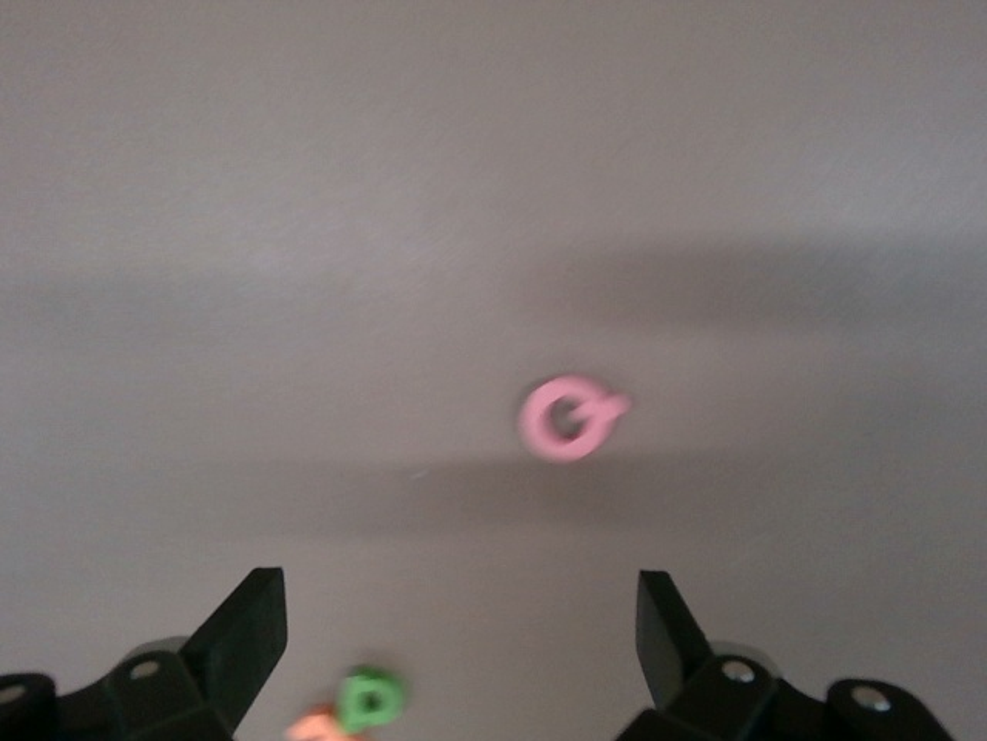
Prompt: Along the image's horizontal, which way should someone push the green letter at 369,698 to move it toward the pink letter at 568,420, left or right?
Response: Right

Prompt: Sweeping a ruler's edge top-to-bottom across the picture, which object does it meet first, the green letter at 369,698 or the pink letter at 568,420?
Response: The pink letter

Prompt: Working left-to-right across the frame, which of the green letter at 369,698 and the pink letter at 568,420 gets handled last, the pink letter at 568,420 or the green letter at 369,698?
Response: The pink letter

